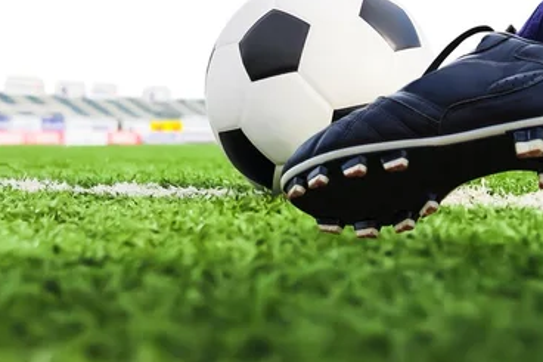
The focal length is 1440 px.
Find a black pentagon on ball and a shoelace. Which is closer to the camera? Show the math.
Black pentagon on ball: pixel (273, 45), depth ≈ 140.3 cm
Shoelace: pixel (459, 42), depth ≈ 106.2 cm
Depths: 106.2 < 140.3
Answer: shoelace
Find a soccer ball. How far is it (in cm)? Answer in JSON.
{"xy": [306, 67], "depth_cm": 138.8}
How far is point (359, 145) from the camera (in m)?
1.002
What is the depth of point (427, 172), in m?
1.007
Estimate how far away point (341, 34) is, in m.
1.408
